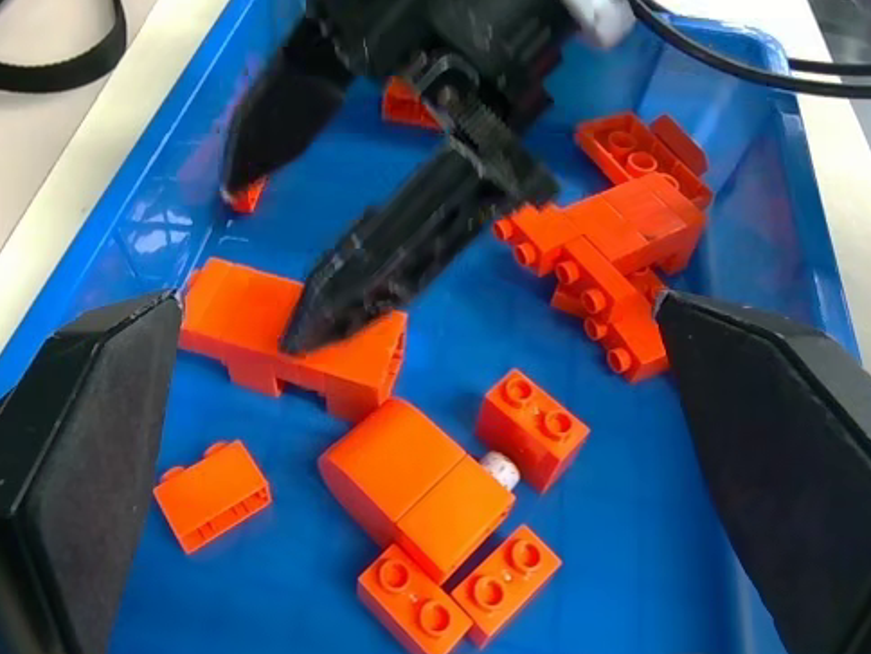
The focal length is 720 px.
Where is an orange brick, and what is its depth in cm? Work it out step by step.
Position in the image: (405, 600)
Edge pixels: (371, 567), (452, 648)
Size in pixels = sqrt((452 - 371)^2 + (648 - 567)^2) = 115 px
Physical size ≈ 2.8 cm
Distance = focal length * physical size / size in pixels = 720 * 2.8 / 115 = 17.5 cm
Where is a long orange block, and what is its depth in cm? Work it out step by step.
Position in the image: (504, 582)
Edge pixels: (469, 617), (542, 545)
Size in pixels = sqrt((542 - 469)^2 + (617 - 545)^2) = 103 px
Physical size ≈ 2.7 cm
Distance = focal length * physical size / size in pixels = 720 * 2.7 / 103 = 18.9 cm
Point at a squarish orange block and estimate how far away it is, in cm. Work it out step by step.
Position in the image: (209, 498)
Edge pixels: (167, 520), (255, 465)
Size in pixels = sqrt((255 - 167)^2 + (520 - 465)^2) = 104 px
Physical size ≈ 2.9 cm
Distance = focal length * physical size / size in pixels = 720 * 2.9 / 104 = 20.1 cm
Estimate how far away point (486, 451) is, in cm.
22.6
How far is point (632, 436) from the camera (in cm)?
23.1
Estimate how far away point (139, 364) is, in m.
0.084
